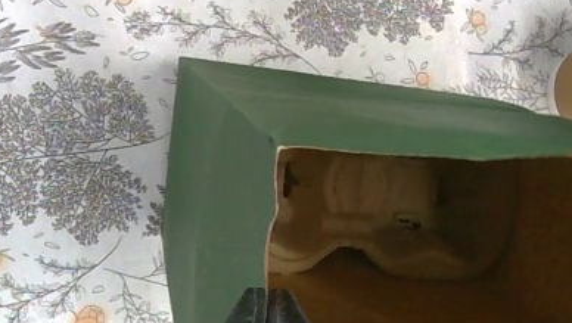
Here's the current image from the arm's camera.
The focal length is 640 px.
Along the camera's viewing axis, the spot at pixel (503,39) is 46 centimetres out.
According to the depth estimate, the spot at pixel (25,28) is 39 centimetres from the camera.
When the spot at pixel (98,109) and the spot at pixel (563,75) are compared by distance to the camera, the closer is the spot at pixel (98,109).
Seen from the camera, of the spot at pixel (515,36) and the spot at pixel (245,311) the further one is the spot at pixel (515,36).
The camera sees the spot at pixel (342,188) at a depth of 37 centimetres.
